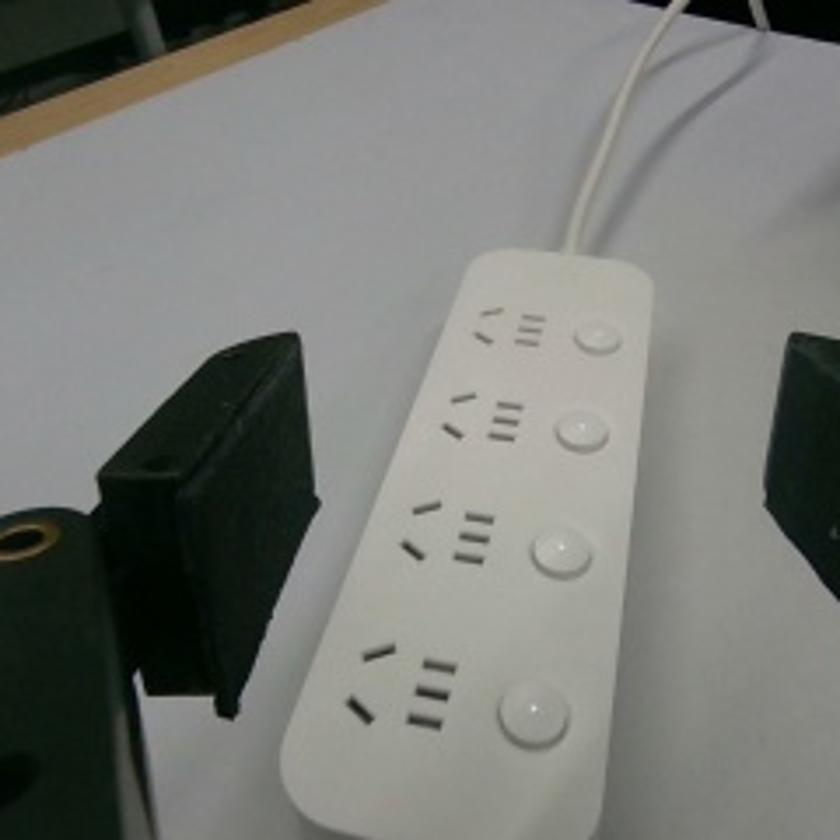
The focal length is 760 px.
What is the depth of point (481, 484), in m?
0.207
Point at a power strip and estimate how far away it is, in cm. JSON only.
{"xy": [446, 740], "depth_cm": 15.9}
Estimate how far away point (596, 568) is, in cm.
18.8
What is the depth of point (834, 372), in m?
0.094
